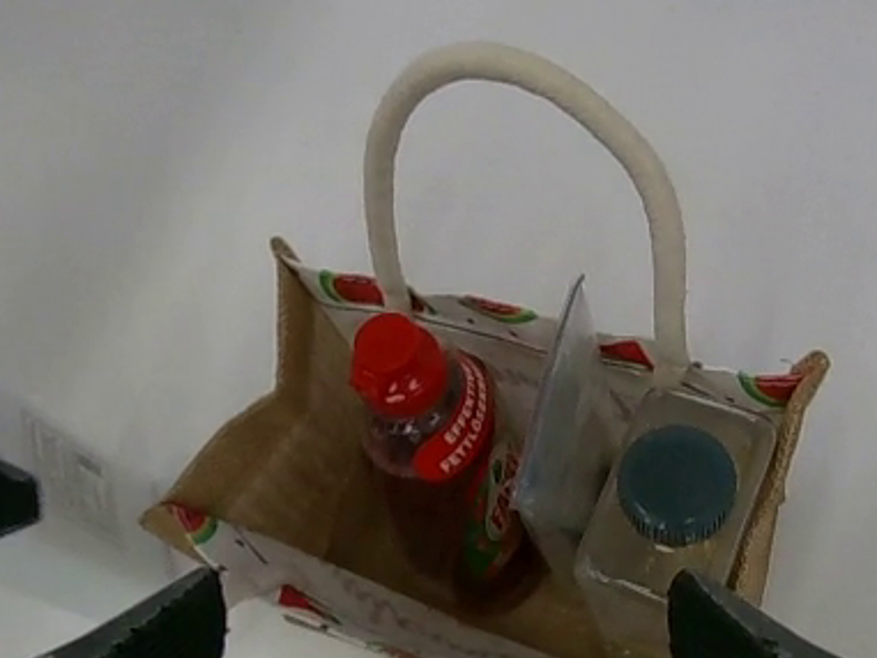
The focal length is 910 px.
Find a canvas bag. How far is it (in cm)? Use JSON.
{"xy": [277, 507], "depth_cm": 38.1}
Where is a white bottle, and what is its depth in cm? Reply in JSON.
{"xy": [84, 560], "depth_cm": 42.2}
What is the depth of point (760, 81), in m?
0.531
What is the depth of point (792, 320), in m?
0.471
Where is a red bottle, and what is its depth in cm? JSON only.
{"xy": [443, 456], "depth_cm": 30.6}
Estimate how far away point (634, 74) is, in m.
0.552
